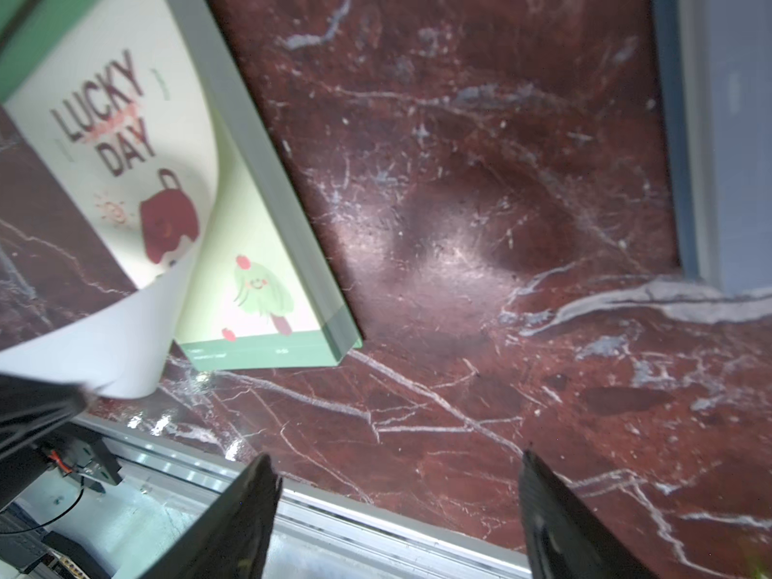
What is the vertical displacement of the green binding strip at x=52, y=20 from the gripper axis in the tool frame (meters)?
0.112 metres up
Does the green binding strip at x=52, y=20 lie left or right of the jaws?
left
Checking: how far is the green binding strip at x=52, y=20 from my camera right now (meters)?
0.103 metres
